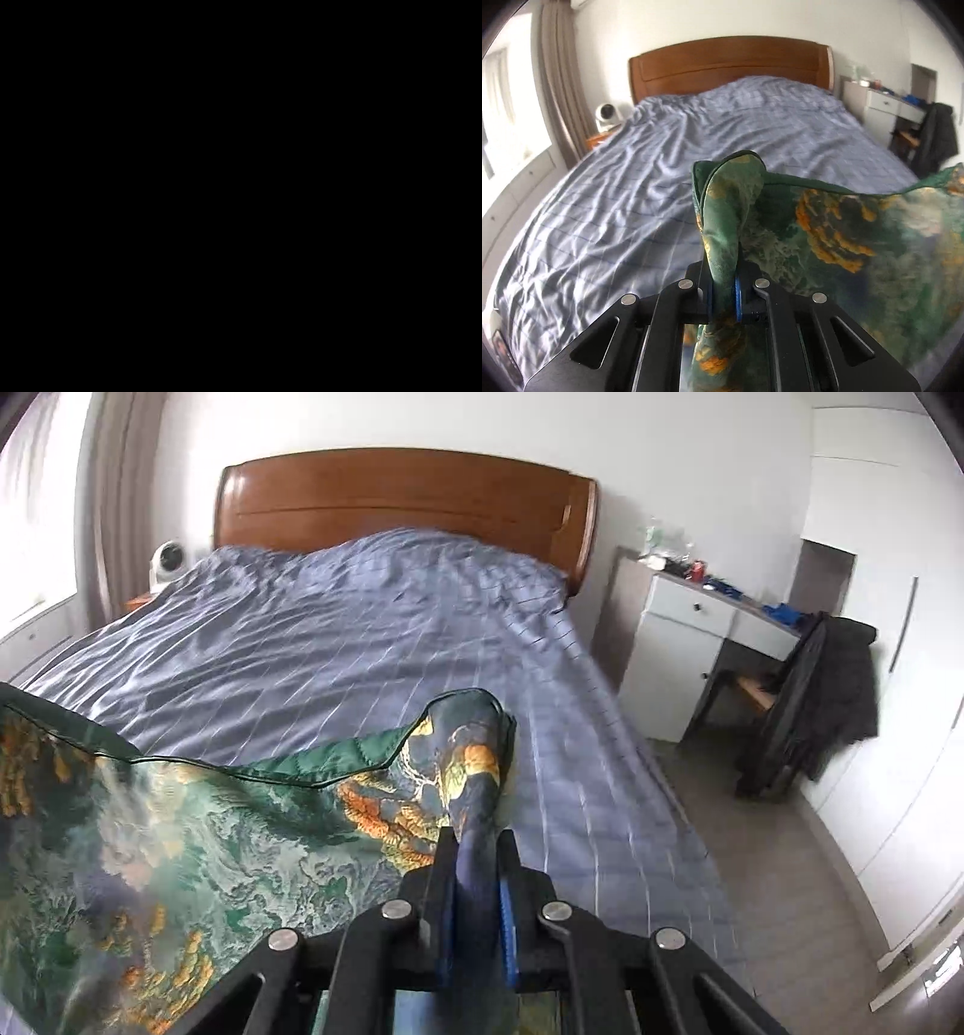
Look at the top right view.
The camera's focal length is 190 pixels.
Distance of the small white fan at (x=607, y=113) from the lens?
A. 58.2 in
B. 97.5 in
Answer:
A
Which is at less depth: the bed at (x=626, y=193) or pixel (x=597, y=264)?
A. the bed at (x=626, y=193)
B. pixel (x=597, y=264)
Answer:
B
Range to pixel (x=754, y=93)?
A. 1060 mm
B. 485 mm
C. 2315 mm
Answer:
A
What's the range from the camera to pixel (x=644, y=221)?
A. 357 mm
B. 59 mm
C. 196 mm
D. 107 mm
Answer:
A
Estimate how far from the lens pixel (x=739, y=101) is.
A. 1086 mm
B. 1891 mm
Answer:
A
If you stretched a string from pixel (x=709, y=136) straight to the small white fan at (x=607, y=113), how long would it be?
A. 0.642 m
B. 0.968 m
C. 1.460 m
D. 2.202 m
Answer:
C
